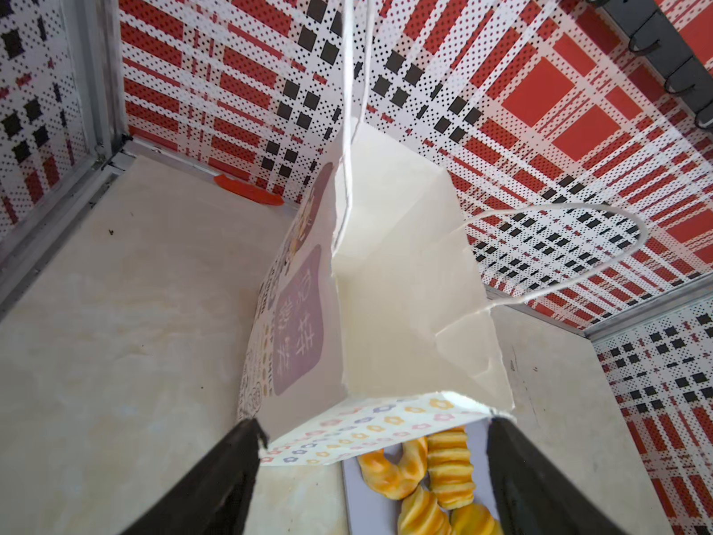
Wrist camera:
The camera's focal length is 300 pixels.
Question: Give the depth of point [130, 467] relative to the camera. (in millimetres)
Answer: 290 millimetres

Question: How far do you reckon point [601, 284] is from point [617, 330]? (in millimetres)
Answer: 185 millimetres

Question: When you look at this photo, can you tell me which of the two, point [653, 484] or point [153, 333], is positioned farther away from the camera that took it?
Answer: point [653, 484]

Question: How far away from the viewer does point [601, 284] sit? (in millimetres)
Answer: 725 millimetres

Question: Please tell me whether point [524, 236] or point [321, 487] is farther from the camera.
Answer: point [524, 236]

Question: Let me know the depth of point [617, 330]. (in millimetres)
Answer: 802 millimetres

